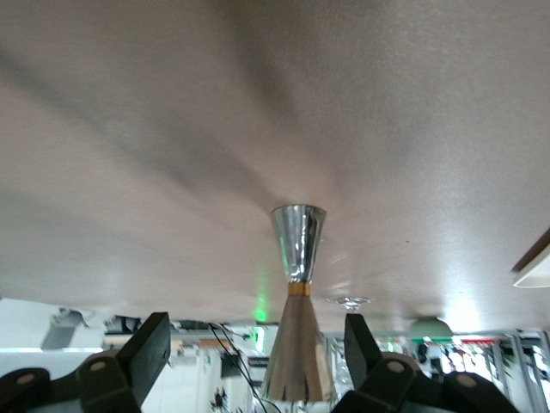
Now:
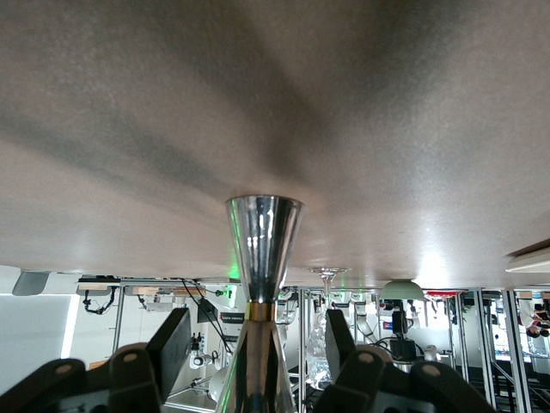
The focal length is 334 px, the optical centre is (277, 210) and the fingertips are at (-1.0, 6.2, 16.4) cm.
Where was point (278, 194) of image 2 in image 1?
[307, 203]
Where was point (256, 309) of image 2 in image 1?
[295, 291]
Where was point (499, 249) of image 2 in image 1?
[509, 255]
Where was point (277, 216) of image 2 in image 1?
[307, 219]
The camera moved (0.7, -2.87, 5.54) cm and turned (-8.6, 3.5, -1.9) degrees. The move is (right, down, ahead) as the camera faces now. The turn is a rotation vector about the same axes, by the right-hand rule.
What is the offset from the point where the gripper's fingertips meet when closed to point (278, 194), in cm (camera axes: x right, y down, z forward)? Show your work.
In image 1: (307, 203)
Lens distortion: small
With the camera's turn undone = (307, 203) rotated by (8.6, -3.5, 1.9) degrees = (288, 153)
Disparity in y = 153 - 194 = -41 px
Pixels from centre = 153 - 210 = -57 px
Depth = (focal length * move down - pixels from centre * move ahead) / disparity = (334 * (-2.87) - (-57) * 5.54) / (-41) = (-958.58 - (-315.78)) / (-41) = -642.8 / (-41) = 15.7 cm
Right of the camera = (x - centre x) * depth / focal length = (278 - 277) * 15.7 / 334 = 0.0 cm
Down from the camera = (y - centre y) * depth / focal length = (194 - 210) * 15.7 / 334 = -0.8 cm
Offset = (right, down, depth) - fingertips = (0.0, -0.8, 15.7) - (-1.0, 6.2, 16.4) = (1.0, -7.0, -0.7) cm
Between the fingers? no
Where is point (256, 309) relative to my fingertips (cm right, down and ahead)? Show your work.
In image 1: (295, 291)
Lens distortion: small
With the camera's turn undone = (295, 291) rotated by (8.6, -3.5, 1.9) degrees = (273, 240)
Disparity in y = 240 - 309 = -69 px
Pixels from centre = 240 - 210 = 30 px
Depth = (focal length * move down - pixels from centre * move ahead) / disparity = (334 * (-2.87) - 30 * 5.54) / (-69) = (-958.58 - 166.2) / (-69) = -1124.78 / (-69) = 16.3 cm
Right of the camera = (x - centre x) * depth / focal length = (256 - 277) * 16.3 / 334 = -1.0 cm
Down from the camera = (y - centre y) * depth / focal length = (309 - 210) * 16.3 / 334 = 4.8 cm
Offset = (right, down, depth) - fingertips = (-1.0, 4.8, 16.3) - (-1.0, 6.2, 16.4) = (0.0, -1.4, -0.1) cm
Between the fingers? maybe
